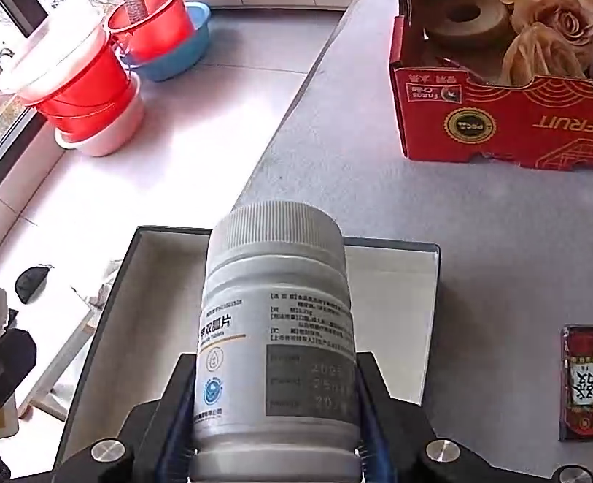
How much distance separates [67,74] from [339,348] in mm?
1215

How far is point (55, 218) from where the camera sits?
1229 millimetres

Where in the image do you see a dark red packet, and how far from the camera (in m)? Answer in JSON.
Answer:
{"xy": [580, 383], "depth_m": 0.202}

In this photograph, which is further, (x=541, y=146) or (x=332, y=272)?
(x=541, y=146)

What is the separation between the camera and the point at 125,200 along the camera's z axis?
3.846ft

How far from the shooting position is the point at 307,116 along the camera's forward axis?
0.369 metres

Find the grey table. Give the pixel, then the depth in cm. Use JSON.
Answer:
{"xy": [491, 226], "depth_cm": 27.6}

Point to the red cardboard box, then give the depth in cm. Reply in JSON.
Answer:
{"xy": [564, 123], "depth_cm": 24.0}

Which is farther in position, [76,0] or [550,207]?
[76,0]

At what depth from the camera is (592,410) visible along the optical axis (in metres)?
0.192

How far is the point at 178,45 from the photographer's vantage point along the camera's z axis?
1320 millimetres

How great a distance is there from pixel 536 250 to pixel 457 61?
18.3cm

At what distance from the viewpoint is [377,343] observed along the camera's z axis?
10.02 inches

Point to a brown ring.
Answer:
[467, 23]

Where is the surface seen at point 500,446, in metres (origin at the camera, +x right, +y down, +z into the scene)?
(0.112, 0.110, 0.209)

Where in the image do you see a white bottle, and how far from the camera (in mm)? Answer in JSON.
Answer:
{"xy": [278, 357], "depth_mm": 94}

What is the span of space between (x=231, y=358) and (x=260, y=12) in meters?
1.606

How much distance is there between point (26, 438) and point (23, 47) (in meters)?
1.102

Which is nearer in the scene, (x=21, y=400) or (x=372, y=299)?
(x=372, y=299)

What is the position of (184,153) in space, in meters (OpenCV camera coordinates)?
(-0.308, -0.242, 1.197)

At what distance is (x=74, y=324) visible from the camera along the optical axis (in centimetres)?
77.1

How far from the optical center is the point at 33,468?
32.98 inches
